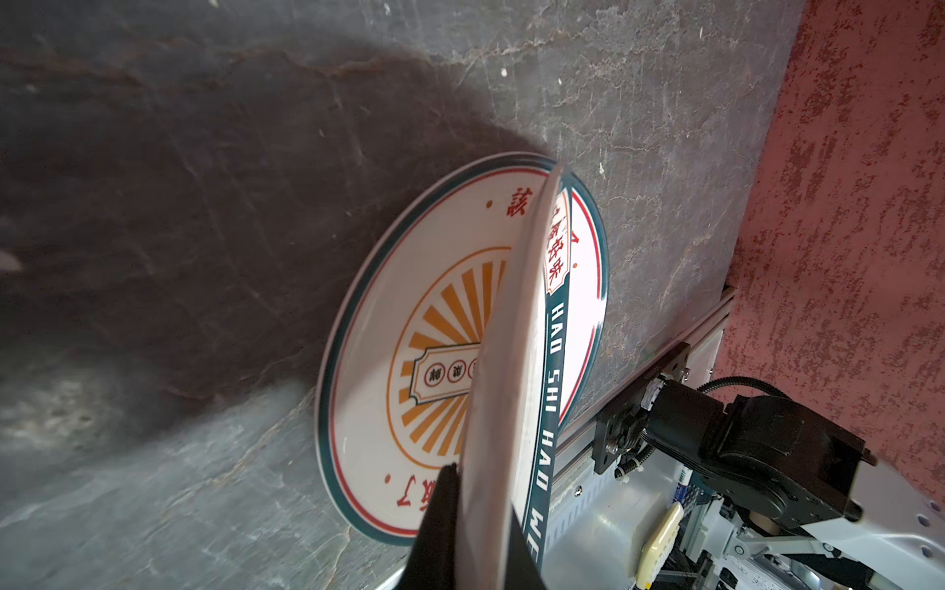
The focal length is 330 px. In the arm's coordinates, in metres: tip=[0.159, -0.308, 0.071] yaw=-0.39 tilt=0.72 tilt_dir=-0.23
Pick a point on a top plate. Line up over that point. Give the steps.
Top plate: at (411, 322)
Going straight down, the gripper lands at: (379, 385)
Gap right in the picture ≈ 0.017 m
Gap up in the picture ≈ 0.021 m
Picture right, in the arm's axes = (cos(yaw), sin(yaw)) = (cos(-0.39), sin(-0.39)) = (0.925, -0.380)
Picture up, in the arm's axes = (-sin(yaw), cos(yaw)) = (0.380, 0.925)
Move = gap right × picture right + gap up × picture up = 0.017 × (0.925, -0.380) + 0.021 × (0.380, 0.925) = (0.024, 0.013) m
New position = tip + move = (0.159, -0.308) + (0.024, 0.013) = (0.183, -0.295) m
Distance to move = √(0.024² + 0.013²) = 0.027 m
Lined up already (within 0.02 m)? 0.027 ≥ 0.02, so no
